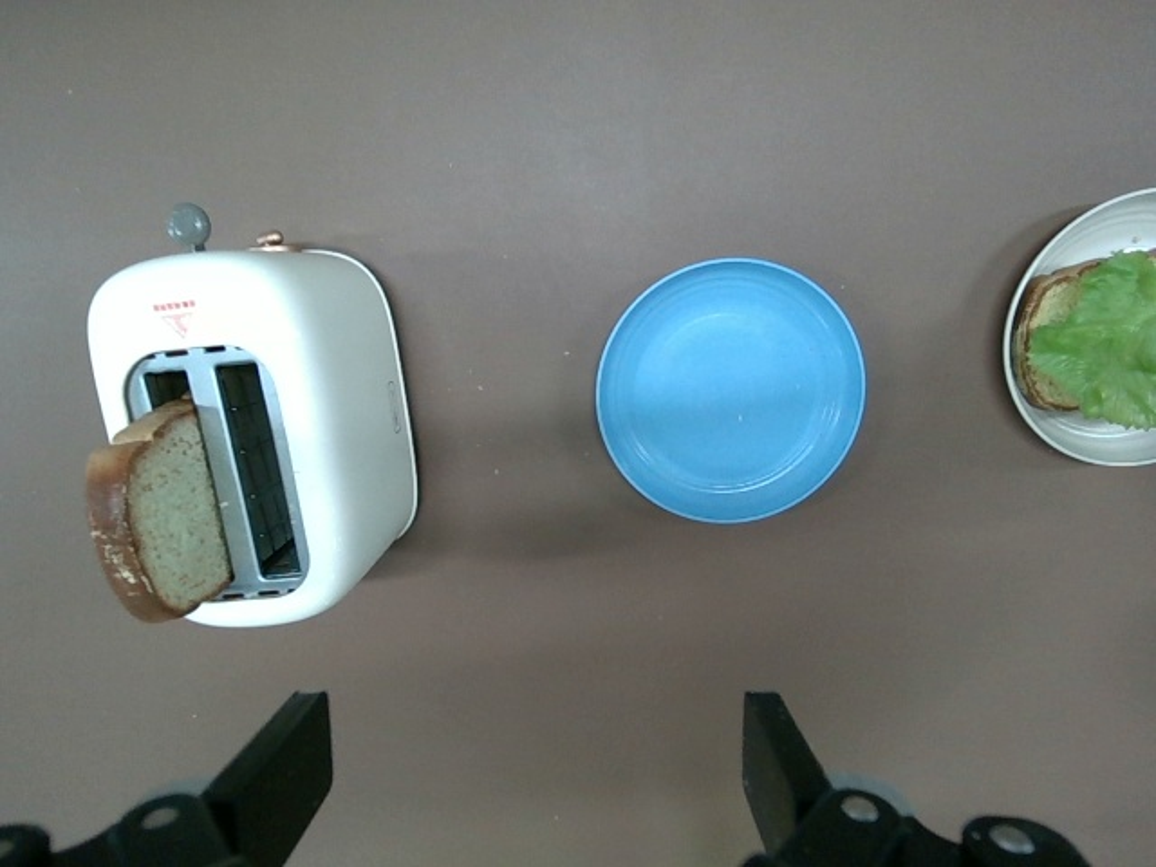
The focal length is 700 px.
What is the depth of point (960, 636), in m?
0.58
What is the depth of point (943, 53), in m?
0.48
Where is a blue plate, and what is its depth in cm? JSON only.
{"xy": [732, 380], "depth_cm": 53.3}
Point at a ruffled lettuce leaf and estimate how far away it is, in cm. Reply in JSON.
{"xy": [1097, 353], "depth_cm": 47.0}
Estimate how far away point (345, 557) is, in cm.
42.1
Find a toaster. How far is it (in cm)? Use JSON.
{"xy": [275, 333], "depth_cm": 38.2}
